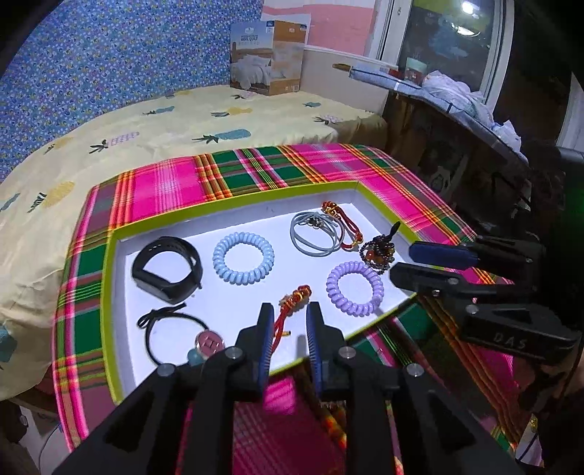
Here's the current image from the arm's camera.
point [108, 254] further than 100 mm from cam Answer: yes
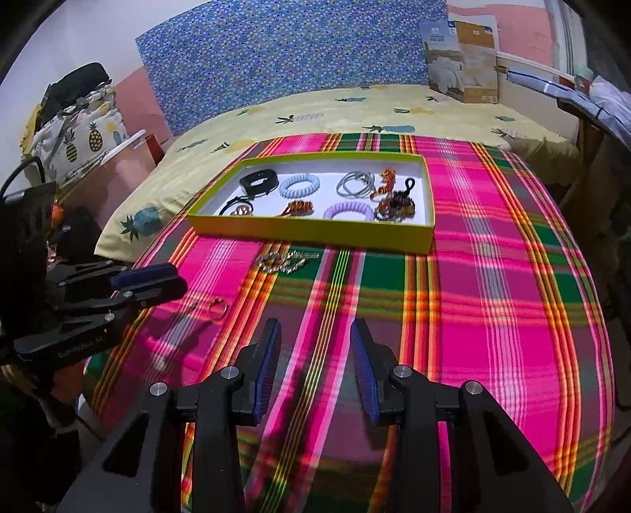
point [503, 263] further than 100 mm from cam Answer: yes
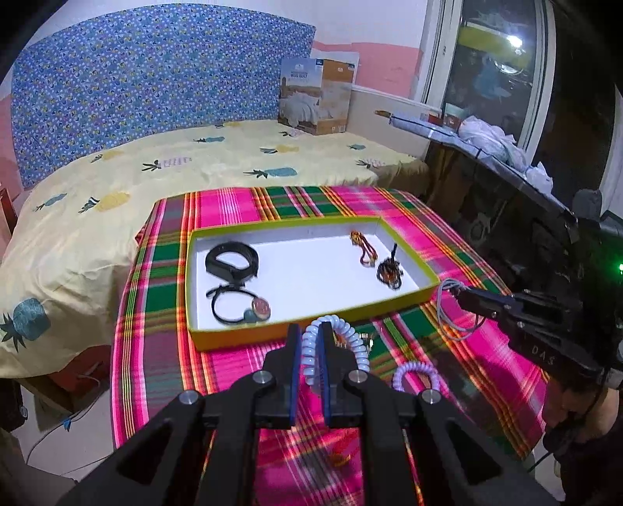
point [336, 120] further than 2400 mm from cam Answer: no
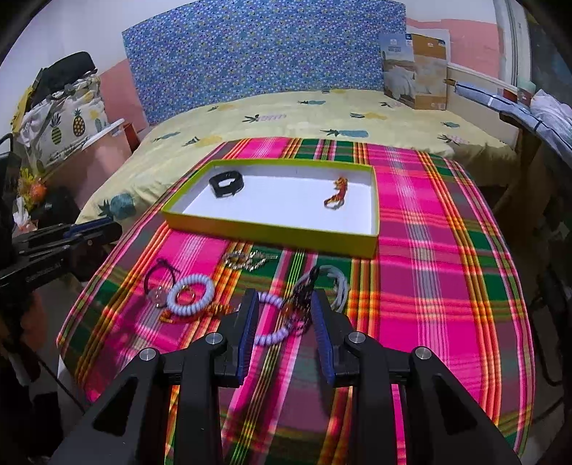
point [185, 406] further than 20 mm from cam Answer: yes
